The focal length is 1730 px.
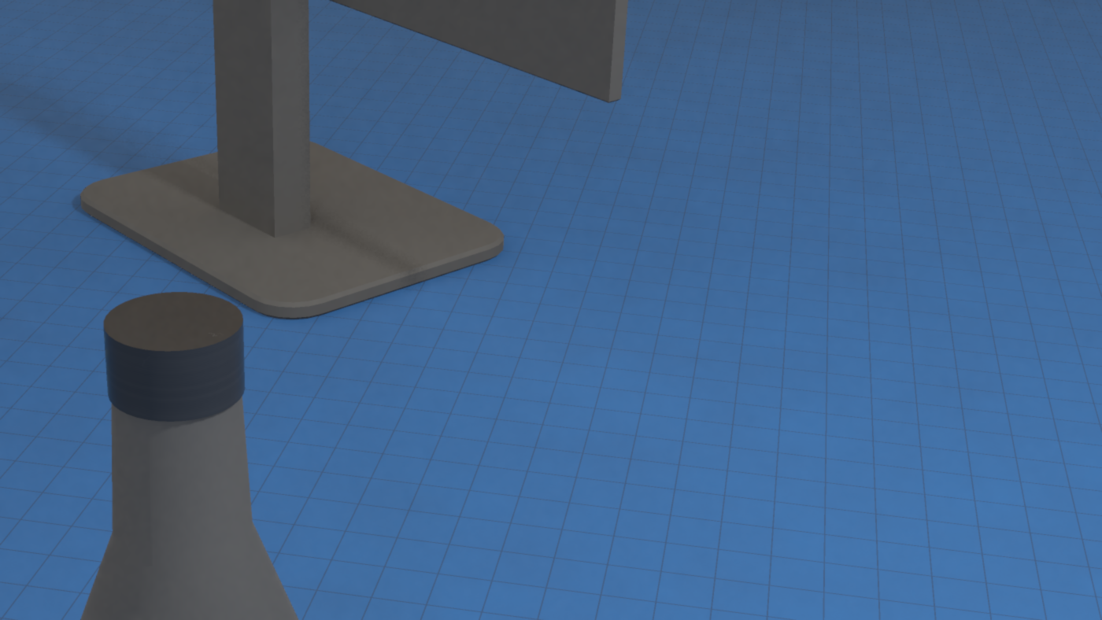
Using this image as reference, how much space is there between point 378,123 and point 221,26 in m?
0.24

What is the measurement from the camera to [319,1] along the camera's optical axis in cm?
147.3

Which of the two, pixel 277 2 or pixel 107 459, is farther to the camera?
pixel 277 2

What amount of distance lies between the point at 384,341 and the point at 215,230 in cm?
15.5

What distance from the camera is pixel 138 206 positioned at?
3.327 feet

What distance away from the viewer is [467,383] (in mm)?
856

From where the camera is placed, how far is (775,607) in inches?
27.36

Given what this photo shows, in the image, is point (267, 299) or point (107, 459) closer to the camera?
point (107, 459)

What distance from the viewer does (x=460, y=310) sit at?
932mm

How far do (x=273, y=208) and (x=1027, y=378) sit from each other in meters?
0.42

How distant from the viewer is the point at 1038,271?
102.1cm

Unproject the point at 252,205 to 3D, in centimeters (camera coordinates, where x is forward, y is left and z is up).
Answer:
(99.1, 17.1, 6.0)

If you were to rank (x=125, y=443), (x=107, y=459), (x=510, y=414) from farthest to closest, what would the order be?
(x=510, y=414), (x=107, y=459), (x=125, y=443)

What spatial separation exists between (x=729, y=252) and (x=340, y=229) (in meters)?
0.23

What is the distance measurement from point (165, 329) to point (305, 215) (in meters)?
0.62

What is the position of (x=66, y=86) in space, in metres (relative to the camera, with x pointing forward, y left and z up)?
(1.236, 0.346, 0.160)

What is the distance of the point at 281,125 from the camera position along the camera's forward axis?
0.96 meters

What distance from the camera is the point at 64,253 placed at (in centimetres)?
97.2

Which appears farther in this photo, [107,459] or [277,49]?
[277,49]

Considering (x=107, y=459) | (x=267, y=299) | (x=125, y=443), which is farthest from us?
(x=267, y=299)

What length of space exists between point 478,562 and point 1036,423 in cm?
30.4

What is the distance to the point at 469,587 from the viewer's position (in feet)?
2.29

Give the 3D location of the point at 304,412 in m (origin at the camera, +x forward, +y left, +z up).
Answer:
(0.820, 0.117, -0.049)
